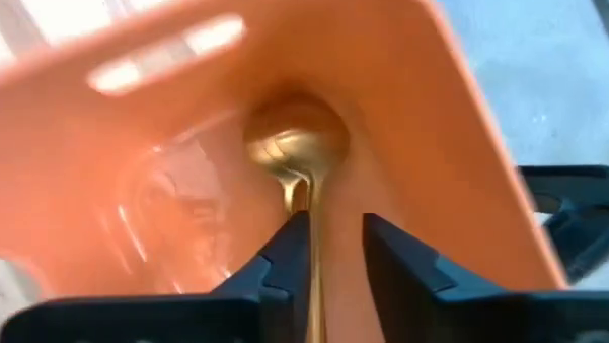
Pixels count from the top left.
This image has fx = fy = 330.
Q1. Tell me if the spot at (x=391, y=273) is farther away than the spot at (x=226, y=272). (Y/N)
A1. N.

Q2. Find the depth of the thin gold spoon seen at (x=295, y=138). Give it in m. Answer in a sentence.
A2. The thin gold spoon seen at (x=295, y=138) sits about 0.134 m away.

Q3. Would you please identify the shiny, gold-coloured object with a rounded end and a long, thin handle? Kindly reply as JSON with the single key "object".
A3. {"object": "spoon"}

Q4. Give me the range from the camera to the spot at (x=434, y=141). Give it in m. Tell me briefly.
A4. Around 0.111 m.

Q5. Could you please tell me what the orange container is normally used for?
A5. It is normally used for holding or storing things.

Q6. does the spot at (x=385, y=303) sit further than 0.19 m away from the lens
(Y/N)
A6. N.

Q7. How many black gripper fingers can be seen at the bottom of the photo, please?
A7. Two gripper fingers.

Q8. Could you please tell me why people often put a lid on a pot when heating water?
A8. A lid keeps the heat in, so the water boils sooner.

